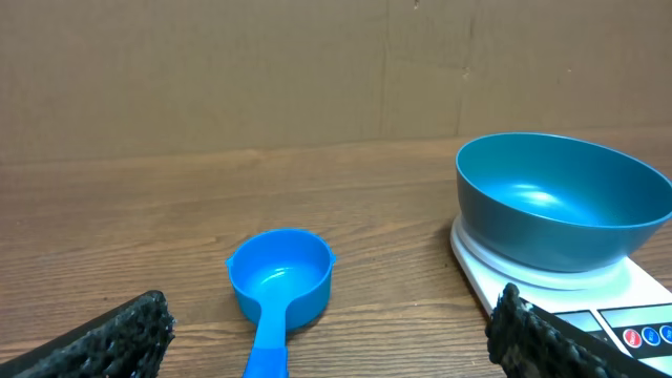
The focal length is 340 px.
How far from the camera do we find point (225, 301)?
0.31 metres

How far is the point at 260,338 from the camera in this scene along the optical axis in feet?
0.74

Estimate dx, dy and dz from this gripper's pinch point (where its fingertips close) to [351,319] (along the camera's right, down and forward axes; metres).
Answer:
(0.013, 0.078, 0.198)

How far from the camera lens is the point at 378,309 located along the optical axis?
30.1 cm

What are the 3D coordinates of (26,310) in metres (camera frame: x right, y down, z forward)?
(-0.283, 0.110, 0.308)

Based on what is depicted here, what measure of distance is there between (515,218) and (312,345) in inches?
7.35

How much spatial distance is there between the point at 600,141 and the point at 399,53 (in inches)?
15.79

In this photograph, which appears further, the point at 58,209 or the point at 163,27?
the point at 163,27

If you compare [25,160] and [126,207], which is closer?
[126,207]

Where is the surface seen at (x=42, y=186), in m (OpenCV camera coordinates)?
(-0.446, -0.005, 0.511)

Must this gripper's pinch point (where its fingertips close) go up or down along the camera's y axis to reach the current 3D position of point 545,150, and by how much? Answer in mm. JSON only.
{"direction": "up", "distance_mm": 76}

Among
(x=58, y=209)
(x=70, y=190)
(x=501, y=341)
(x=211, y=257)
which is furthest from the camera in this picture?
(x=70, y=190)

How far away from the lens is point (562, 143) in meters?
0.36

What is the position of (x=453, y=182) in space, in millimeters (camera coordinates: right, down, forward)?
(168, -11, 495)

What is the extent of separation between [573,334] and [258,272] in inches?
10.99

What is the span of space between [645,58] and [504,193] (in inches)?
20.10

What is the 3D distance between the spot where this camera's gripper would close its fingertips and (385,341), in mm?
203

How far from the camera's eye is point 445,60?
58.0cm

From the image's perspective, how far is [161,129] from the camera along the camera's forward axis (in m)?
0.58

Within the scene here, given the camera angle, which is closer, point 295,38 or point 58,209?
point 58,209

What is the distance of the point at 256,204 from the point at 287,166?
11.5cm

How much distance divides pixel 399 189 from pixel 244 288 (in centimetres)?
26.4

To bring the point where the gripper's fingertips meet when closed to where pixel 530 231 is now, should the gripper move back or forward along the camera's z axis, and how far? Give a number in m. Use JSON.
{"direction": "forward", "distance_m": 0.160}

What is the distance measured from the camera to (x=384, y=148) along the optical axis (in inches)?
23.68

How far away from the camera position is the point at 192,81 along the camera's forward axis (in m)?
0.55

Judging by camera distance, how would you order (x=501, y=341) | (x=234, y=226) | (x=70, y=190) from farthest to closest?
(x=70, y=190), (x=234, y=226), (x=501, y=341)

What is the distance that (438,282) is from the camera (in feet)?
1.07
